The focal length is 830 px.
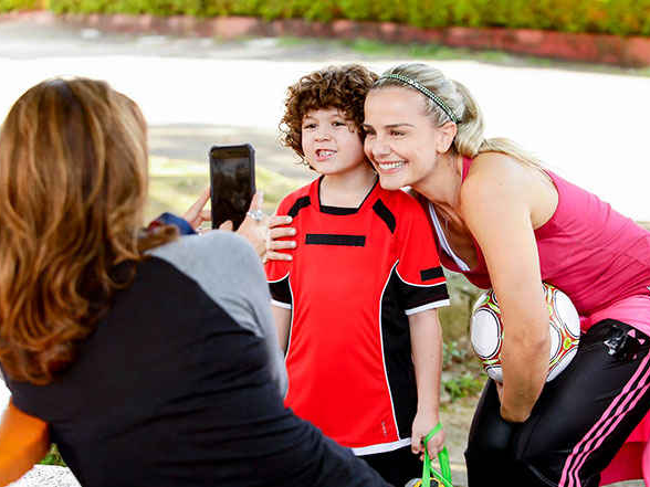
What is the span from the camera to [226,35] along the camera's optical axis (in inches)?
760

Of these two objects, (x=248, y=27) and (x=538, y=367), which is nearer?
(x=538, y=367)

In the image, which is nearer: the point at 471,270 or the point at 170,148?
the point at 471,270

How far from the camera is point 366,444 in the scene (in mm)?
2608

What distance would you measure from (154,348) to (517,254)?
117 cm

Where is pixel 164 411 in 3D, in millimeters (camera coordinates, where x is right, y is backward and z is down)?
(-318, -1641, 332)

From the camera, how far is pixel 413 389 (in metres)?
2.66

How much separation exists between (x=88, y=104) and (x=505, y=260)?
49.8 inches

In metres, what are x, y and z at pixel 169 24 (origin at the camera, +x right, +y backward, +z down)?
(-3.72, -19.92, -5.25)

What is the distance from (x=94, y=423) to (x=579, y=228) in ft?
5.46

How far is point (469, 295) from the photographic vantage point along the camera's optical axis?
447 cm

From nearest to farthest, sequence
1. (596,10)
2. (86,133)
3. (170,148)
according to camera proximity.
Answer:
(86,133), (170,148), (596,10)

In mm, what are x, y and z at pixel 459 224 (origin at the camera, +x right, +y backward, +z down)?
(442, -2729, -62)

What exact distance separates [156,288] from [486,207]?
3.74 ft

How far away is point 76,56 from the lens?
54.0 feet

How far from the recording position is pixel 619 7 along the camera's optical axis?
16189 mm

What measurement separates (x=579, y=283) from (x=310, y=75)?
1.11 m

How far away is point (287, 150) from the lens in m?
9.06

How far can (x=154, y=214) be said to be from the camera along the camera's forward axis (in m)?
5.04

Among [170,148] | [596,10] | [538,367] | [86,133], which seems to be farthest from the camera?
[596,10]

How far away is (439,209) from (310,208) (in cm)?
43

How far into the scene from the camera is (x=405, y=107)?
256cm
